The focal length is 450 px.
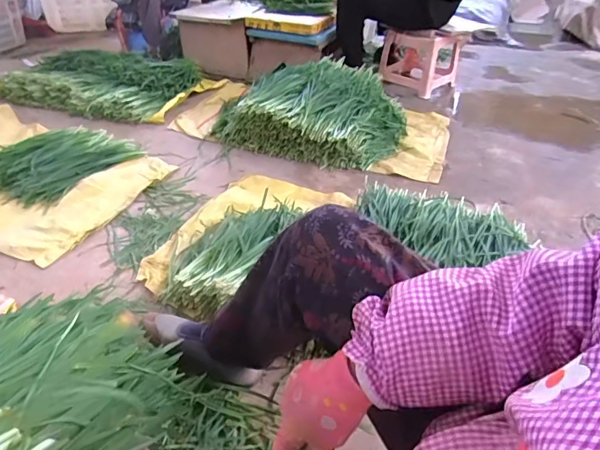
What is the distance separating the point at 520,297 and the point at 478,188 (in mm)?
1134

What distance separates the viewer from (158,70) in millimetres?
1804

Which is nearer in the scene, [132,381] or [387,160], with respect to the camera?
[132,381]

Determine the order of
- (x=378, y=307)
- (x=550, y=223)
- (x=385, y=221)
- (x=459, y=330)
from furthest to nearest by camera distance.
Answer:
(x=550, y=223)
(x=385, y=221)
(x=378, y=307)
(x=459, y=330)

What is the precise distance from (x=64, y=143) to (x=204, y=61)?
1.026 meters

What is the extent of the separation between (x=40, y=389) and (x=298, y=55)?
1.793 metres

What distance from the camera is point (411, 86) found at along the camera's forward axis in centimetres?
212.7

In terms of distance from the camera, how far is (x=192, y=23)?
202.8cm

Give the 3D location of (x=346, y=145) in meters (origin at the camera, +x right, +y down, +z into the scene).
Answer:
(0.144, -0.249, 1.445)

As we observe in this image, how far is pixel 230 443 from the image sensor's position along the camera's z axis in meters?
0.690

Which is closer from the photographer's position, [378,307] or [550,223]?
[378,307]

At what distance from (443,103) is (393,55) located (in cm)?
32.8

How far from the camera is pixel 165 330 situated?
31.93 inches

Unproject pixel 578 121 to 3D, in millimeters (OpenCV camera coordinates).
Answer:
(1110, -414, 1909)

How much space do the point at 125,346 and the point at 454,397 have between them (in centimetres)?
42.0

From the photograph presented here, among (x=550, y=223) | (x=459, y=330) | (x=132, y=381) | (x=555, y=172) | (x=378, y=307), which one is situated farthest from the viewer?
(x=555, y=172)

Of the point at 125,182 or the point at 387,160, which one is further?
the point at 387,160

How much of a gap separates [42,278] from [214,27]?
56.45 inches

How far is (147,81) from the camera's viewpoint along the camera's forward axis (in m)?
1.743

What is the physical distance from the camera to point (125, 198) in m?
1.253

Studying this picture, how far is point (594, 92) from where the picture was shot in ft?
7.159

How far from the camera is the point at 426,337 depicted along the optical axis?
393 millimetres

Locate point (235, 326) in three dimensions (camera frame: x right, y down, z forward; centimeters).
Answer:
(-9.6, 15.0, 66.6)
